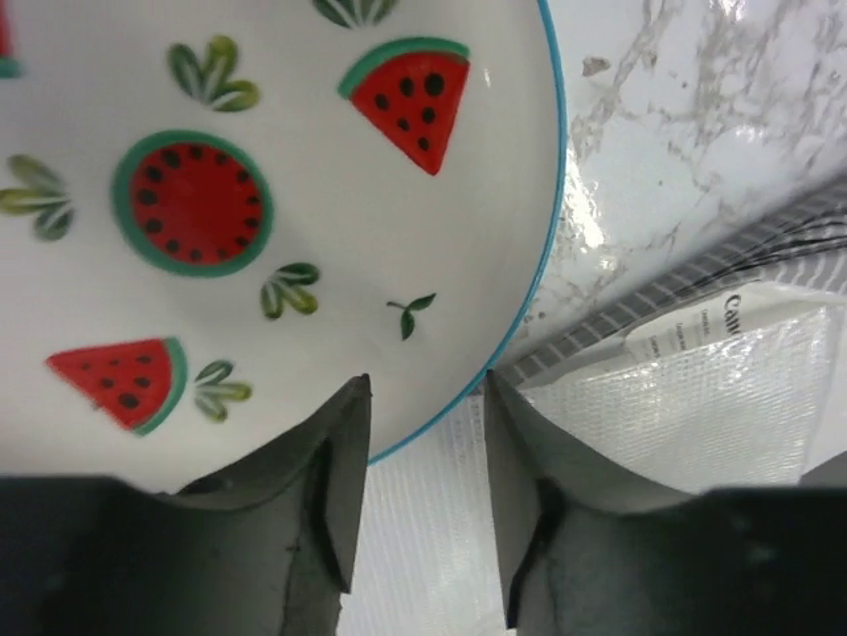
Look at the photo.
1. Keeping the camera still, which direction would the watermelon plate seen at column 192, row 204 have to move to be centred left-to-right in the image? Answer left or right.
Right
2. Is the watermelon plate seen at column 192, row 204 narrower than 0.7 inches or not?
No
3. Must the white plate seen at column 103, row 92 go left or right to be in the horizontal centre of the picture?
Right
